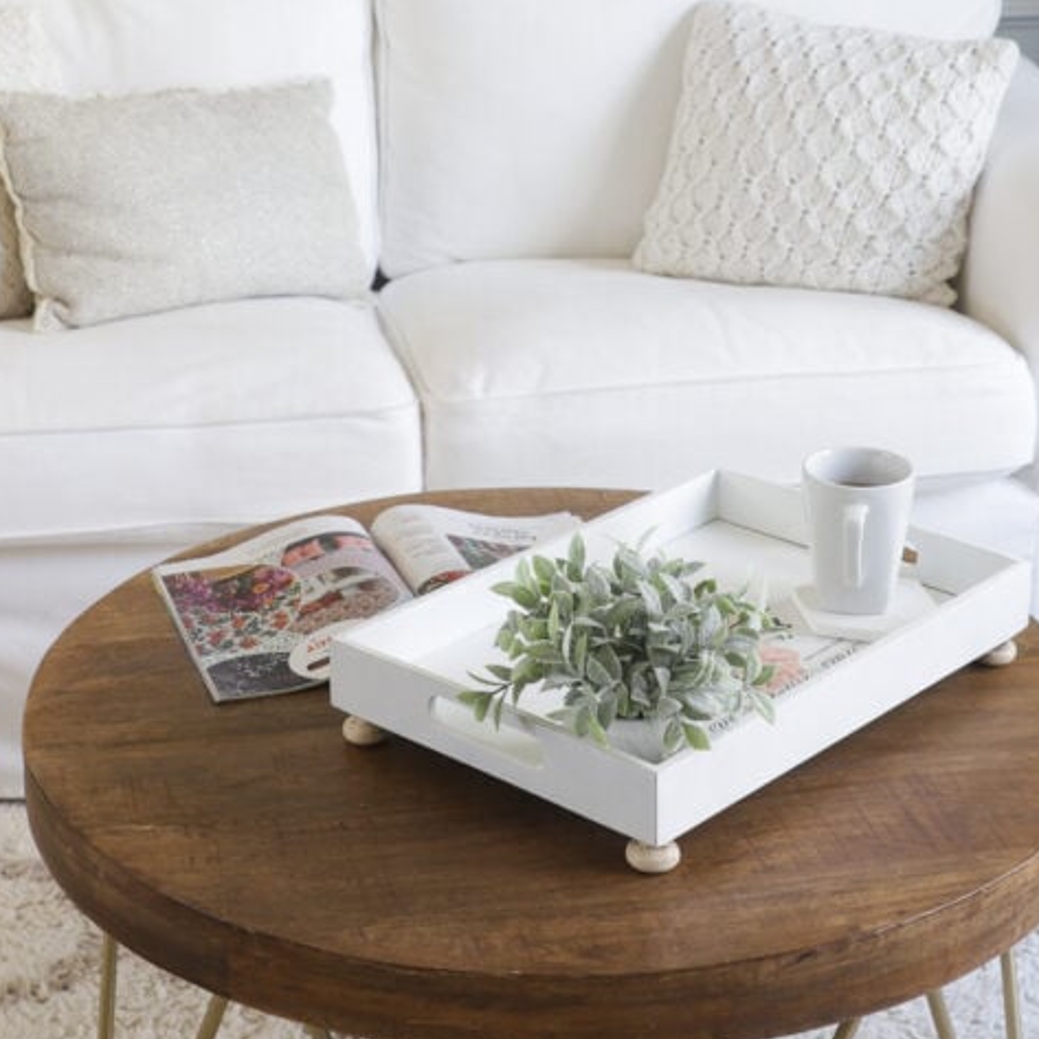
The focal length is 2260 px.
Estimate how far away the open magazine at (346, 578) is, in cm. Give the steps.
Endpoints: (182, 643), (579, 517)
Physical span ~ 34.0 cm
Span in the image = sqrt((579 - 182)**2 + (643 - 517)**2) = 417 px
Distance = focal length * physical span / span in the image = 2260 * 34.0 / 417 = 184.3 cm
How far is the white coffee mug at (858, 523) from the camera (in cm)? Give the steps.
Endpoints: (858, 447), (858, 620)
Physical span ~ 13.0 cm
Span in the image = 620 - 447 = 173 px
Distance = focal length * physical span / span in the image = 2260 * 13.0 / 173 = 169.8 cm
